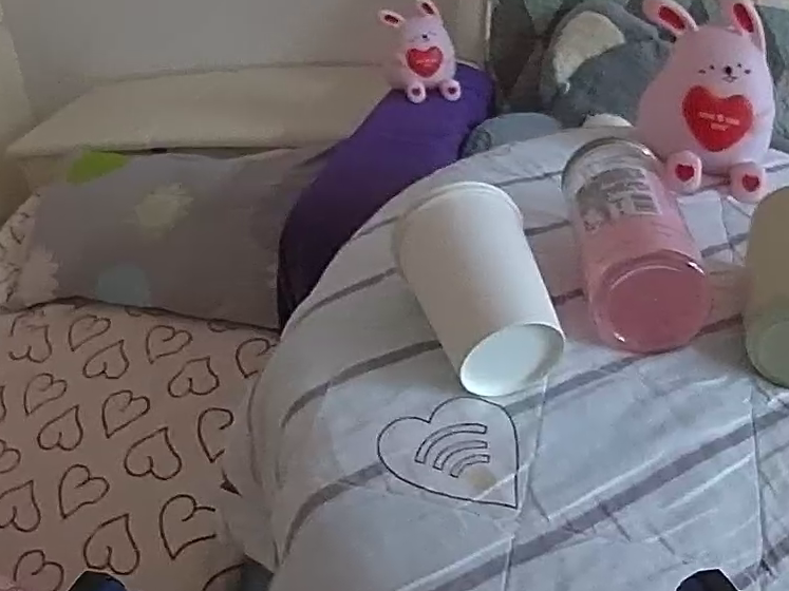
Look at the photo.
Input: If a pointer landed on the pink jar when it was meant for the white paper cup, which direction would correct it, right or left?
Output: left
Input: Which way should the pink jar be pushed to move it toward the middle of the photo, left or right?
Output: left
